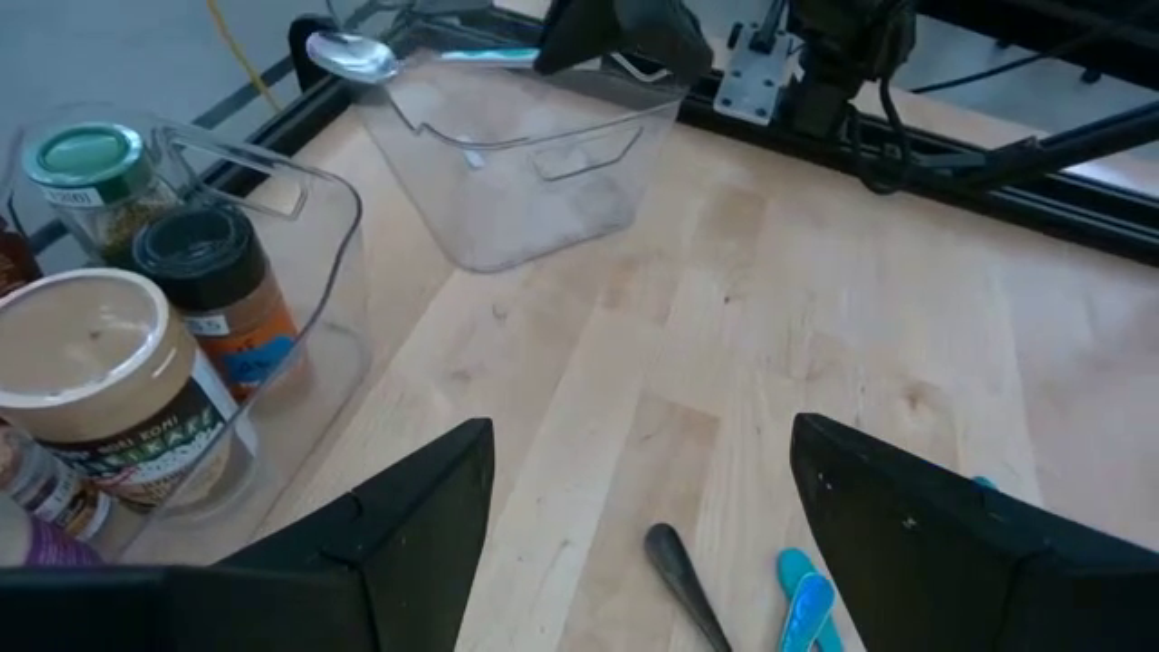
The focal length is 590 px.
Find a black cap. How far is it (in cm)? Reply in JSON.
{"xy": [200, 254], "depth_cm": 23.5}
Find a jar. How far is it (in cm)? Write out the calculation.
Pixel: (91, 165)
Opposite edges: (62, 219), (147, 157)
Apparent size = √((147 - 62)² + (219 - 157)²) = 105 px
Actual size ≈ 4.4 cm
Distance = focal length · actual size / apparent size = 590 · 4.4 / 105 = 24.7 cm
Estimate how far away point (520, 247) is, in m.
0.378
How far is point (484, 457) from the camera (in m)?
0.099
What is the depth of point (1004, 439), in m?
0.351
